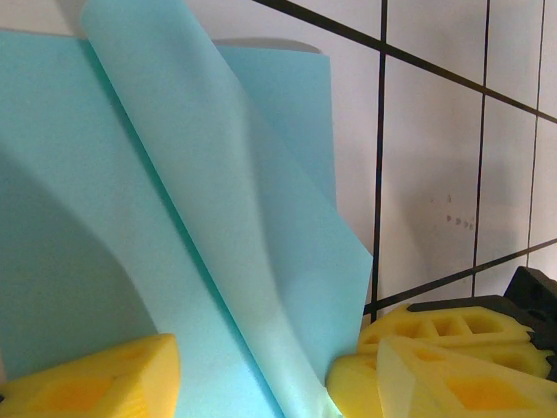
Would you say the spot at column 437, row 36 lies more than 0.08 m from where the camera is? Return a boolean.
True

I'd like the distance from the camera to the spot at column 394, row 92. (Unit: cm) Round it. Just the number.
16

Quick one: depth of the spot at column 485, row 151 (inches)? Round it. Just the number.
9

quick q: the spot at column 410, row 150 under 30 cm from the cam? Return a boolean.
True

